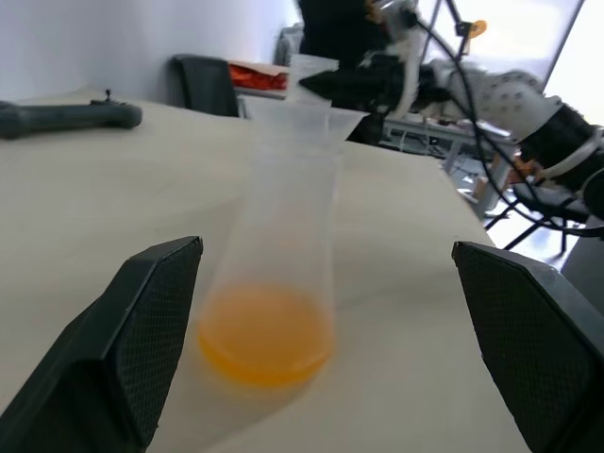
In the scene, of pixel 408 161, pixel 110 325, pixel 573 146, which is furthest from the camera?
pixel 408 161

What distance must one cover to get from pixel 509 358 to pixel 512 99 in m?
0.367

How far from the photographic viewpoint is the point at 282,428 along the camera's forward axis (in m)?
0.181

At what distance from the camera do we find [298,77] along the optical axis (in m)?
0.350

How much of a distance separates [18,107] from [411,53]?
0.510m

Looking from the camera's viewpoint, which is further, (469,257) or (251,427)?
(251,427)

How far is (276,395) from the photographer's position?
198 millimetres

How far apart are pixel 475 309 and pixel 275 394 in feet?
0.460

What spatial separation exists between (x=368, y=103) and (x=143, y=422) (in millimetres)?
332

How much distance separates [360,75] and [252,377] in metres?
0.271

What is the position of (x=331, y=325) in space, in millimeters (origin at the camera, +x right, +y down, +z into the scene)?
(22, 67, 253)

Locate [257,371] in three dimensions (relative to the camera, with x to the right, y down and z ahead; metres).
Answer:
(-0.024, 0.080, 0.204)

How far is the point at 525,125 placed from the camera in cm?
36.8

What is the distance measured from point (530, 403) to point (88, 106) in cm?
67.9

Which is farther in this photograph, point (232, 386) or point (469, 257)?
point (232, 386)

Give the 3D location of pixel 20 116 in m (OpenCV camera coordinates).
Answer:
(-0.375, -0.148, 0.494)

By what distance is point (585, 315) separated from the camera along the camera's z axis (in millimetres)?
62

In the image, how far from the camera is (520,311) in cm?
7.2

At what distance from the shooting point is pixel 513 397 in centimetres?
7.4

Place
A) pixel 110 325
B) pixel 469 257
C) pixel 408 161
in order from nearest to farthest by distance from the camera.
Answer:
pixel 110 325
pixel 469 257
pixel 408 161

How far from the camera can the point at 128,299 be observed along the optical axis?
6.4cm

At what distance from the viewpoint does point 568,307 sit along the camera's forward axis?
63 millimetres

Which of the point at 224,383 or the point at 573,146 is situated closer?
the point at 224,383
